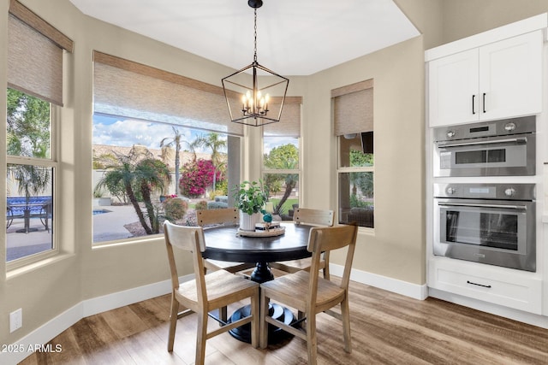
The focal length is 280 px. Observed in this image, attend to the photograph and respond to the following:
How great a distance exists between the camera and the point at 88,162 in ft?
8.07

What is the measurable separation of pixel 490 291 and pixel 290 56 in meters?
3.11

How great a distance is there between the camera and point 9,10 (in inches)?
70.2

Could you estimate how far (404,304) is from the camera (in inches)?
106

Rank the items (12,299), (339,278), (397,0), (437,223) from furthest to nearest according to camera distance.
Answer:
(339,278), (437,223), (397,0), (12,299)

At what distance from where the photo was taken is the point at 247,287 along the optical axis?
186cm

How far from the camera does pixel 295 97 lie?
382cm

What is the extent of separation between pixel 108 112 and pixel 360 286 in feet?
10.4

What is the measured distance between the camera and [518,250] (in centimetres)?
234

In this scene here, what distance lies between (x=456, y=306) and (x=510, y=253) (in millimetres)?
707

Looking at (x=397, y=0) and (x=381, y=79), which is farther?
(x=381, y=79)

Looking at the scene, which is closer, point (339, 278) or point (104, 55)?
point (104, 55)

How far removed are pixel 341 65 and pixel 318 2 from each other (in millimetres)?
1249

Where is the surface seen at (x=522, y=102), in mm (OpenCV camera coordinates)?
(2065, -668, 2307)

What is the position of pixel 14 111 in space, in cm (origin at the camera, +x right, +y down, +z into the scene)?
(-183, -50, 195)

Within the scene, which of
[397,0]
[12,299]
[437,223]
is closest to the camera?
[12,299]

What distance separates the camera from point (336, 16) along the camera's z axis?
99.2 inches

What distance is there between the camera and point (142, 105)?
9.28 ft

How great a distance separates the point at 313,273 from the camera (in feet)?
5.40

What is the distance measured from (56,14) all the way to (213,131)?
1733 mm

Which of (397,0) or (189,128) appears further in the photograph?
(189,128)

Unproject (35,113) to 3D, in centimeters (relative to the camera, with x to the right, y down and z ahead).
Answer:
(-183, -53, 214)

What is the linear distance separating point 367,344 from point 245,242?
1.17 m
